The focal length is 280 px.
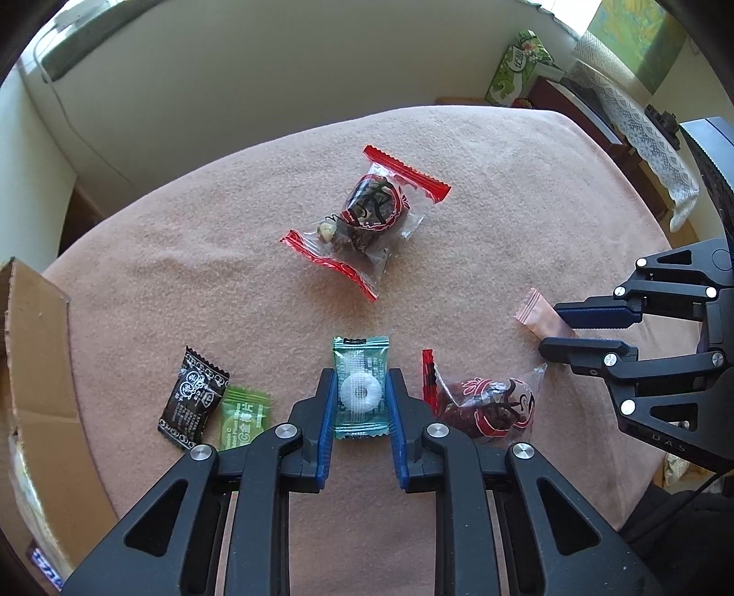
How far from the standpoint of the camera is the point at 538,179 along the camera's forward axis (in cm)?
19.3

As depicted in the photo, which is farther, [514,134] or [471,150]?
[514,134]

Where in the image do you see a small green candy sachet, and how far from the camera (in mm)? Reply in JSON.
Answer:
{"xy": [242, 416], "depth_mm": 112}

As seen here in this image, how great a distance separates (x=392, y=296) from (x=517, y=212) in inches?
4.69

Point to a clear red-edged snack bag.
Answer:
(486, 402)

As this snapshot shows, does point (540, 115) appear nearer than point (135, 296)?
No

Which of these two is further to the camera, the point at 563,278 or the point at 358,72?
the point at 358,72

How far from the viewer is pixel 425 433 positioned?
3.03 inches

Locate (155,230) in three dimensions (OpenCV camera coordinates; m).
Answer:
(-0.135, -0.048, 0.144)

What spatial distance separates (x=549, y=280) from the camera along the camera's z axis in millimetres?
157

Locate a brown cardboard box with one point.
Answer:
(32, 366)

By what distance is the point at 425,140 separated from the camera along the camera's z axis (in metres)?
0.190

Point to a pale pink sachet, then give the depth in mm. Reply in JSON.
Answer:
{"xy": [536, 312], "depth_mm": 143}

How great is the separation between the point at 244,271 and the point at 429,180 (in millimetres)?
115

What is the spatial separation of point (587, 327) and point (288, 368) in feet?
0.556

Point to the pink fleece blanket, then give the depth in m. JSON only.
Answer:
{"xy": [206, 274], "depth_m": 0.137}

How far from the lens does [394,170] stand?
0.450ft

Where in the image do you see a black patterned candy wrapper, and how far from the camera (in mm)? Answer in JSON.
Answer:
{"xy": [192, 396], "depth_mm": 109}

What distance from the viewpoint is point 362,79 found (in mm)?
502

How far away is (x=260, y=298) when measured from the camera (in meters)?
0.137

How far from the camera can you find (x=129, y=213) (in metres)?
0.148

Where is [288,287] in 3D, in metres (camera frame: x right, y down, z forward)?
(-0.038, -0.009, 0.141)

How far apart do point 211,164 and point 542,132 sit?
338 mm
